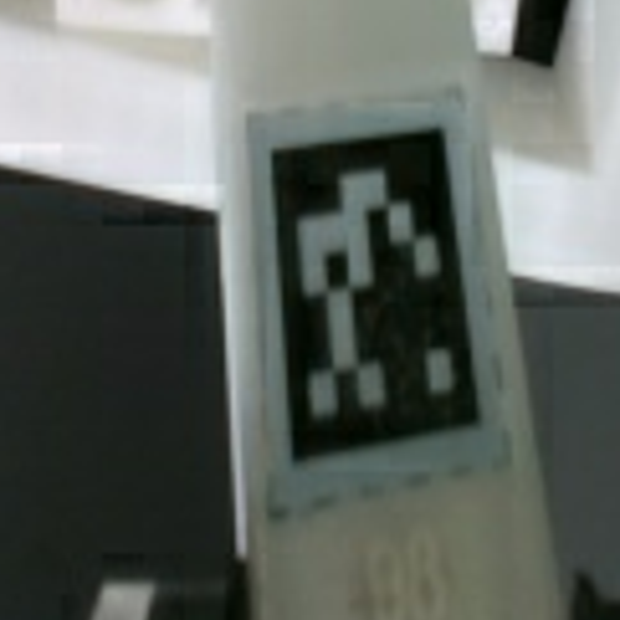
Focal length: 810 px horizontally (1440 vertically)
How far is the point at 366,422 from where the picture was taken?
7.8 centimeters
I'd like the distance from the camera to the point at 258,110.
8.4 centimeters
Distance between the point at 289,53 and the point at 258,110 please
0.5 centimeters
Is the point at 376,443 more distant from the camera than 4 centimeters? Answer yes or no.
Yes
